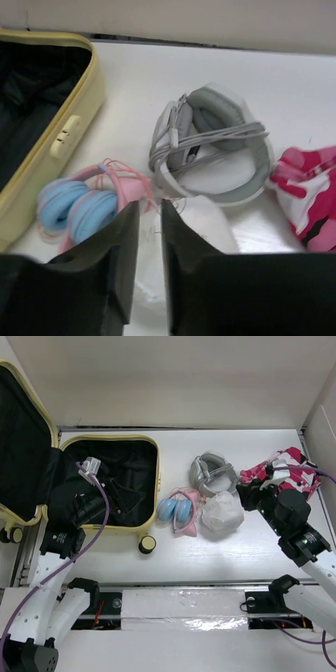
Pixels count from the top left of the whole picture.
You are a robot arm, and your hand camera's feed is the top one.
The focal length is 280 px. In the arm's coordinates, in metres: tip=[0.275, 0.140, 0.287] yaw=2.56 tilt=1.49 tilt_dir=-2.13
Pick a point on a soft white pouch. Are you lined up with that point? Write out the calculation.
Soft white pouch: pixel (207, 225)
Spot straight below the gripper: (194, 298)
Offset right in the image ≈ 0.027 m
Offset up in the image ≈ 0.059 m
Image right, in the arm's axes = (cos(yaw), sin(yaw)) = (cos(2.56), sin(2.56)) = (-0.836, 0.549)
Image up, in the arm's axes = (-sin(yaw), cos(yaw)) = (-0.549, -0.836)
Move = offset right × image right + offset up × image up = 0.027 × (-0.836, 0.549) + 0.059 × (-0.549, -0.836) = (-0.055, -0.035) m
New position = tip + move = (0.275, 0.140) + (-0.055, -0.035) = (0.220, 0.105) m
Length of the move = √((-0.055)² + (-0.035)²) = 0.065 m
Lined up (within 0.02 m)? 0.065 ≥ 0.02, so no
